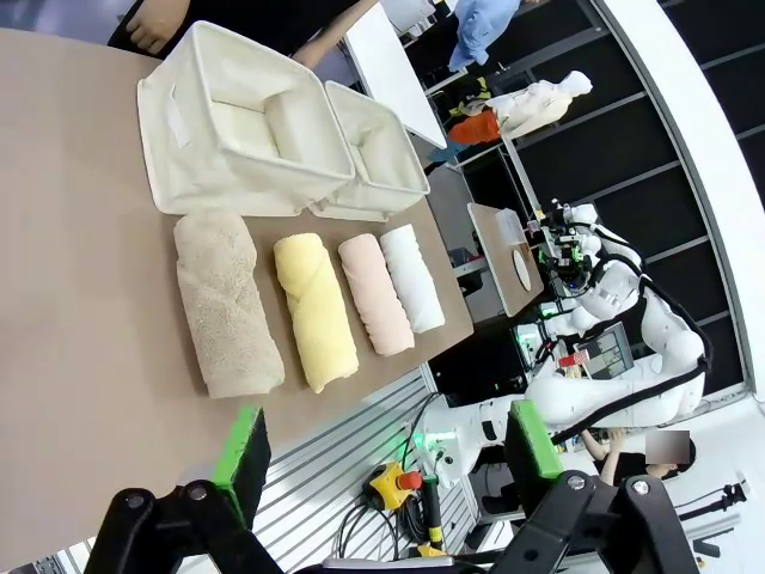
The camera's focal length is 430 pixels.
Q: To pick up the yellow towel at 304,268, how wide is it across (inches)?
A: 2.9
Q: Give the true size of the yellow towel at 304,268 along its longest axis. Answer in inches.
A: 8.0
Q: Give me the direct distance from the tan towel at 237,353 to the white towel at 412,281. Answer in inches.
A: 19.7
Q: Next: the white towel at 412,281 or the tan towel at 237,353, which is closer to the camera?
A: tan towel
